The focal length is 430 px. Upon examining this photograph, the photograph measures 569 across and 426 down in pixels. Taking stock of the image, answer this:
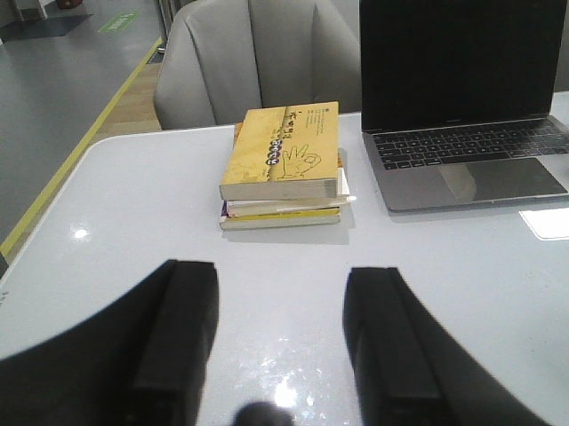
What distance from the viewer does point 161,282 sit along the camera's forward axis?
98 millimetres

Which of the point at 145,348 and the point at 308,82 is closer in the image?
the point at 145,348

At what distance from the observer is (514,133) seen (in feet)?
2.181

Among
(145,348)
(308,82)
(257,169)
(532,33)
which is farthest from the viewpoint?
(308,82)

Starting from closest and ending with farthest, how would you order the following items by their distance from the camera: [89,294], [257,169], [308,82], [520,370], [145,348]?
[145,348] < [520,370] < [89,294] < [257,169] < [308,82]

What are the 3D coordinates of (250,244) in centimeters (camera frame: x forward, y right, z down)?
(53.5, -4.3, 6.3)

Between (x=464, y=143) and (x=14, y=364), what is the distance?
2.211ft

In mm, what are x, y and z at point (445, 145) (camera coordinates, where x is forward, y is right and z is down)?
(657, 241, -72)

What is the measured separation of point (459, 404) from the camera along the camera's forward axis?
68 millimetres

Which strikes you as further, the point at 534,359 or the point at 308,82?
the point at 308,82

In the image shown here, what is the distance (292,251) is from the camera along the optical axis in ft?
1.699

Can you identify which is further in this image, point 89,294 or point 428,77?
point 428,77

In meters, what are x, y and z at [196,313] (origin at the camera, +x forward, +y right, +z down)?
(0.090, -0.018, 0.025)

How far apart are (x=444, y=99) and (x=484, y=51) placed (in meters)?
0.087

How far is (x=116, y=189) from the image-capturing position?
0.663m

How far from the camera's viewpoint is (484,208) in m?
0.546

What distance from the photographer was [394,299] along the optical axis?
0.318 ft

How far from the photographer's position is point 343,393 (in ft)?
1.215

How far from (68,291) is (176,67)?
58.6 cm

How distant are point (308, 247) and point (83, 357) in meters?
0.456

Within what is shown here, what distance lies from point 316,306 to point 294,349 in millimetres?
54

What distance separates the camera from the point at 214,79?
100.8 centimetres

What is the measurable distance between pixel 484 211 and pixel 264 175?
0.275 metres
